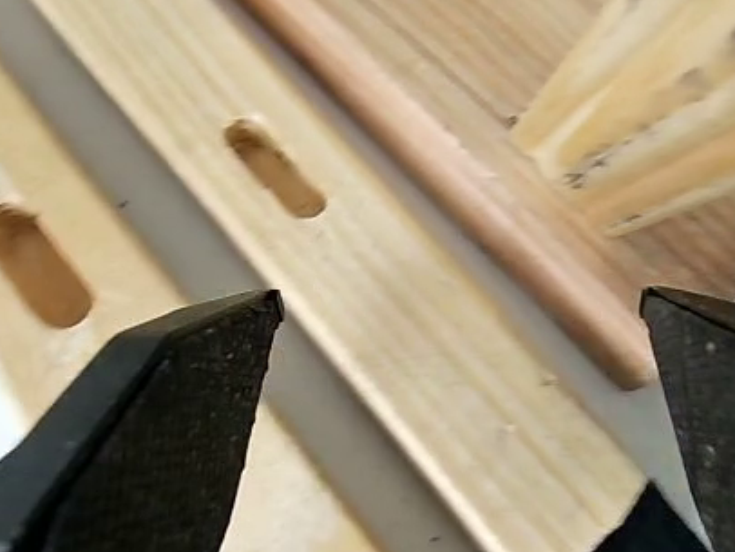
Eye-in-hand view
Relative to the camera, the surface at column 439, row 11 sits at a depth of 16.1 centimetres.
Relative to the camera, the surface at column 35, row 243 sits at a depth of 14.2 centimetres.
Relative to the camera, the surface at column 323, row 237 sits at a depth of 13.5 centimetres.
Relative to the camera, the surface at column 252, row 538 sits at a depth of 11.1 centimetres.
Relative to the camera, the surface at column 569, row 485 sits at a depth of 11.5 centimetres.
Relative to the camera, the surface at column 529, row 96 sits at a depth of 15.2 centimetres.
